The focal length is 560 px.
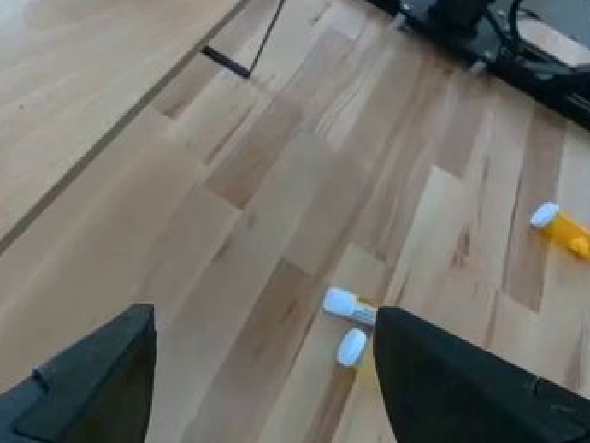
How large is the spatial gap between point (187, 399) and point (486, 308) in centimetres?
27.0

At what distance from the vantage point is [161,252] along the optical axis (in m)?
0.392

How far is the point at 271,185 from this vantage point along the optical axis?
46.7 centimetres

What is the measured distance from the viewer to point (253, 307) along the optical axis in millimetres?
399

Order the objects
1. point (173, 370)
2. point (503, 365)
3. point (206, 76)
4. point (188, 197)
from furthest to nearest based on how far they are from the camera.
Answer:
point (206, 76)
point (188, 197)
point (173, 370)
point (503, 365)

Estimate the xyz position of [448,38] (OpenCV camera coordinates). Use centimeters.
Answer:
(17.4, -21.0, 66.8)

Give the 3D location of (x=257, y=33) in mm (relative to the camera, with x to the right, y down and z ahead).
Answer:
(-40, -192, 571)

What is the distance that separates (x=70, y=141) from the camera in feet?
0.779

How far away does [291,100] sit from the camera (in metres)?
0.536

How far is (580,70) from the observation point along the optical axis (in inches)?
26.35

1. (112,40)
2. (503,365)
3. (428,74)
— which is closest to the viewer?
(503,365)

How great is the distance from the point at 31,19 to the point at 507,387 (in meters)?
0.280

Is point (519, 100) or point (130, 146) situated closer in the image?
point (130, 146)

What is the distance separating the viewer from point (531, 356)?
18.66 inches

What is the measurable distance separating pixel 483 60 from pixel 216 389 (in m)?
0.507

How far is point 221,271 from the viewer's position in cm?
40.4

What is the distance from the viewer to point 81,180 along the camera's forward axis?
1.306 ft

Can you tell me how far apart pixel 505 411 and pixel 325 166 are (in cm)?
44.1

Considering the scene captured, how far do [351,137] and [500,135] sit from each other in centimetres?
19.1

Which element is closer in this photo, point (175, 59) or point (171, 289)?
point (175, 59)

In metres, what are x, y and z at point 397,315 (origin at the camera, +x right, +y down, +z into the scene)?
(0.018, 0.017, 0.103)

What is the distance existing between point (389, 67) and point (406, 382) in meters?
0.572

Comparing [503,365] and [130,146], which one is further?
[130,146]
